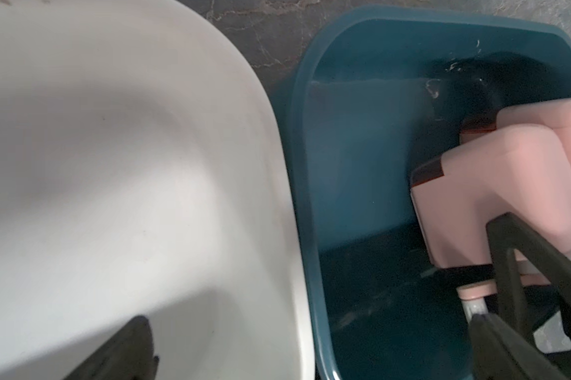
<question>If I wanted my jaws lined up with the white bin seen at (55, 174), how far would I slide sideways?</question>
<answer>9.9 cm to the left</answer>
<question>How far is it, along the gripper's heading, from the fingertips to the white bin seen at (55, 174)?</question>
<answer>5.1 cm</answer>
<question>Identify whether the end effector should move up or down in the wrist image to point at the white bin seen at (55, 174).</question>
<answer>up</answer>
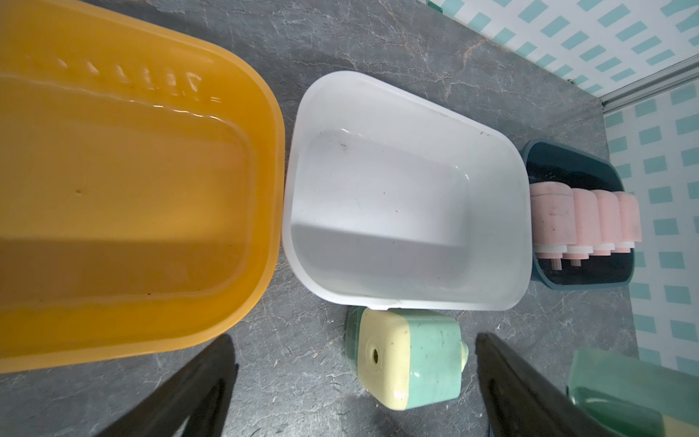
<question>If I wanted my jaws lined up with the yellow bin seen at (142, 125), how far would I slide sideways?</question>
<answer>15.5 cm to the left</answer>
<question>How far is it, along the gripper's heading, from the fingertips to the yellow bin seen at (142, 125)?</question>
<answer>12.5 cm</answer>
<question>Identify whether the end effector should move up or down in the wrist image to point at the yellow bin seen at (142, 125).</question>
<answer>up</answer>
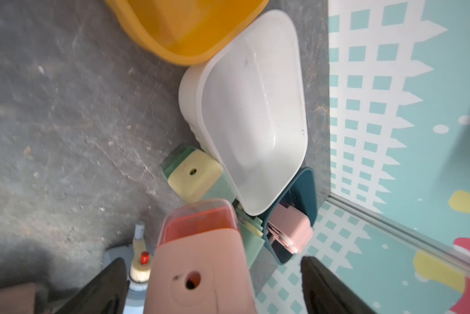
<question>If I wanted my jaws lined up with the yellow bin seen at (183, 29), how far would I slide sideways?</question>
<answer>2.9 cm to the left</answer>
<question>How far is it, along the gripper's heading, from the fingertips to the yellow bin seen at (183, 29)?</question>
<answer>17.9 cm</answer>
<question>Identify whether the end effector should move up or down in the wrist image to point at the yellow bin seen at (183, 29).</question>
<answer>up</answer>
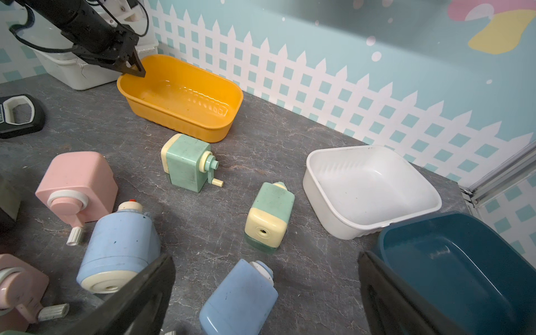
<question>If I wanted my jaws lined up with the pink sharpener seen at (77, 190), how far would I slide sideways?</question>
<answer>23.2 cm to the left</answer>
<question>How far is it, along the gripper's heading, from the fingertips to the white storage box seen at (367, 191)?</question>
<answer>29.0 cm</answer>
